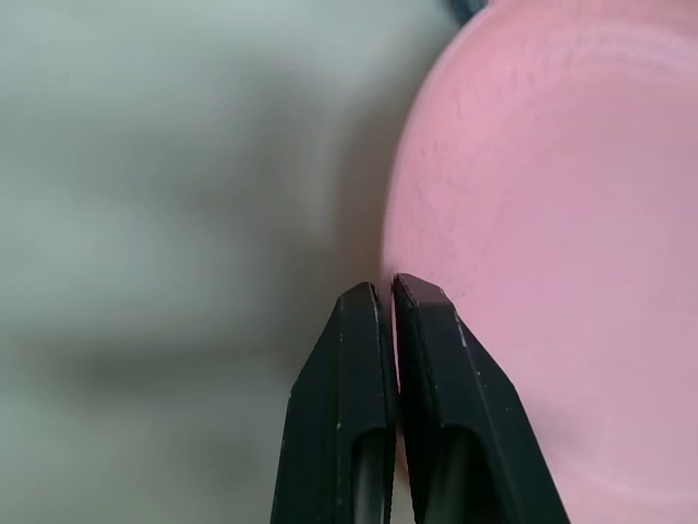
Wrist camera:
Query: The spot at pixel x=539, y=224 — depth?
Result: 12.8cm
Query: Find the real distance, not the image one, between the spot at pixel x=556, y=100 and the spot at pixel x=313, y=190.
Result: 8.3cm
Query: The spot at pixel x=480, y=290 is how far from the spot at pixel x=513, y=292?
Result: 1.1cm
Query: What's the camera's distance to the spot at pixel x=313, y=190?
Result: 12.7cm
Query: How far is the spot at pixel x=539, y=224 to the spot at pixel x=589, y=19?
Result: 6.8cm
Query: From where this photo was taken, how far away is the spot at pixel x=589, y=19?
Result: 13.4cm
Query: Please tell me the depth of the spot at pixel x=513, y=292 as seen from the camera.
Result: 12.3cm
